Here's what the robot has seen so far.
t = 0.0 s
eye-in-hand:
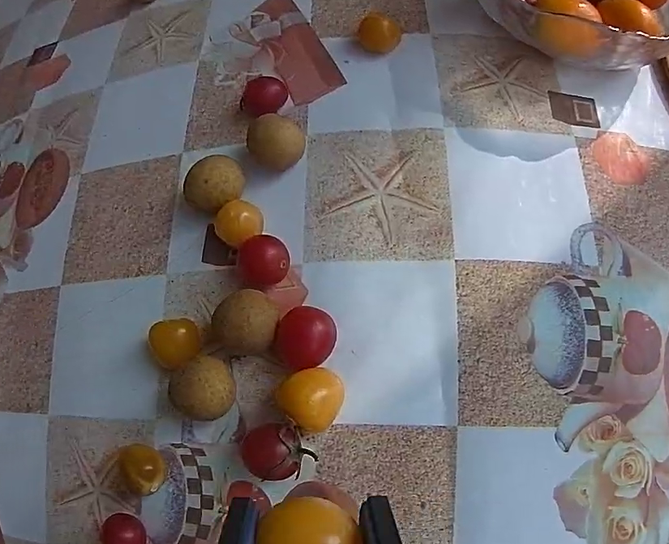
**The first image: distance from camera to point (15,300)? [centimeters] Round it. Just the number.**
23

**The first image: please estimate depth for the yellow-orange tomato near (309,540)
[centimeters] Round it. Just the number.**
9

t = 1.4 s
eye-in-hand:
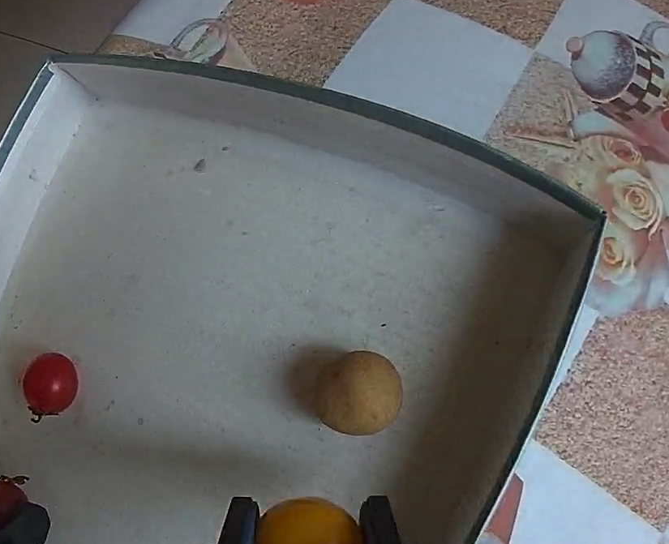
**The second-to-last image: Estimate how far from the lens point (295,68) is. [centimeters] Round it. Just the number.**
24

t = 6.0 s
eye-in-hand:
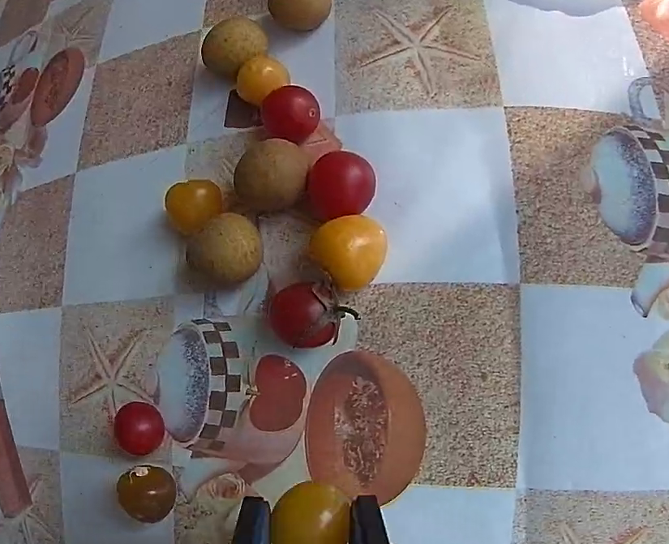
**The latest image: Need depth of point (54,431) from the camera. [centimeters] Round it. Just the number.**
19

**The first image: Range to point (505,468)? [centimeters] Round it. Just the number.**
17

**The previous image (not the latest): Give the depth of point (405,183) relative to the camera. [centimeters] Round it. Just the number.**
16

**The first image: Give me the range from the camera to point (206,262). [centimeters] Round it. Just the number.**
21

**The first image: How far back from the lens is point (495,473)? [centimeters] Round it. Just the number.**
17

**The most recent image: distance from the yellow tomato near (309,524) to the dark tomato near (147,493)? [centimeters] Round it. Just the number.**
8

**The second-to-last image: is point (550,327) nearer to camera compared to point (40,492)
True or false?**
True.

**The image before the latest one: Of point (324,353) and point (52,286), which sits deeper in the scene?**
point (52,286)

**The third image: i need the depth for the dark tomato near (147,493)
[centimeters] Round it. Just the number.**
15

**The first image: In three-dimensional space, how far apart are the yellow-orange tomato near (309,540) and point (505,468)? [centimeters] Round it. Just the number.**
10

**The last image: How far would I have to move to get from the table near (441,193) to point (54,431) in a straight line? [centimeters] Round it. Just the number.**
19

